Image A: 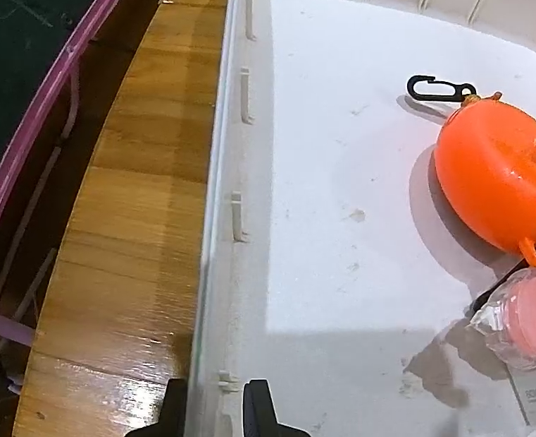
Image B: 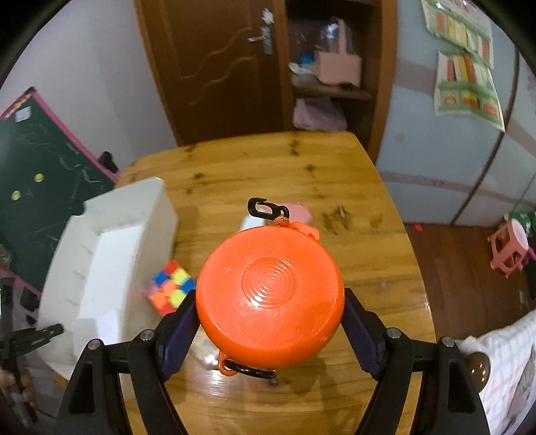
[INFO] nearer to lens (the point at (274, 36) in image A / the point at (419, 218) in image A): the point at (419, 218) in image A
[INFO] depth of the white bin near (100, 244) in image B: 13 inches
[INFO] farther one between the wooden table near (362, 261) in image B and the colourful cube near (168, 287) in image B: the wooden table
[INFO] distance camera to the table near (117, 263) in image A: 7 inches
